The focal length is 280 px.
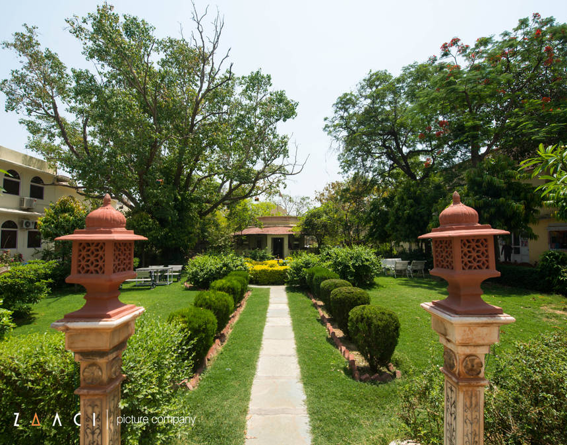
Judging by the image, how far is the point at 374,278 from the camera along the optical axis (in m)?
13.8

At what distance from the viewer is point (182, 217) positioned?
18479mm

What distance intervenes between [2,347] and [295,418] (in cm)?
346

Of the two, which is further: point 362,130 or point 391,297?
point 362,130

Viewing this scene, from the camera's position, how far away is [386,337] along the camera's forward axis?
4.56 m

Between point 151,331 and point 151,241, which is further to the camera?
point 151,241

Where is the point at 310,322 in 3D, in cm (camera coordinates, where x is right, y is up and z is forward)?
(76, -281, 790)

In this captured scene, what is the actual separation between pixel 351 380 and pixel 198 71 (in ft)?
62.0

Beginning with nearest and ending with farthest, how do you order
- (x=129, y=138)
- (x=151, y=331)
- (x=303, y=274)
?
(x=151, y=331) < (x=303, y=274) < (x=129, y=138)

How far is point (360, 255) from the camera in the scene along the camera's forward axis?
11669 mm

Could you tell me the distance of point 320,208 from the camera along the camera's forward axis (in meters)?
23.4

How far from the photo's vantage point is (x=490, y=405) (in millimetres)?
2579

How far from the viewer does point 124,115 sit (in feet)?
49.1

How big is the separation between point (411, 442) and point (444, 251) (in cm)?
194

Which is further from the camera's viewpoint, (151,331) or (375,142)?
(375,142)

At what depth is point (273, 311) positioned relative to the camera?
30.1 ft

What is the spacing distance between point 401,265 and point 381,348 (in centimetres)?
1239

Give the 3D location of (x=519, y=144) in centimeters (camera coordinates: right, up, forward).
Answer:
(1181, 387, 1388)

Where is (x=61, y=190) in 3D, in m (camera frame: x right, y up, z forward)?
(-16.00, 2.31, 20.22)

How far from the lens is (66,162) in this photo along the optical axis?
1585 cm

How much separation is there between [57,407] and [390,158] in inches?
846

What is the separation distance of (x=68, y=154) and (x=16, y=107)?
11.6 feet

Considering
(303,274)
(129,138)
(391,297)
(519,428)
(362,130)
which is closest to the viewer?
(519,428)
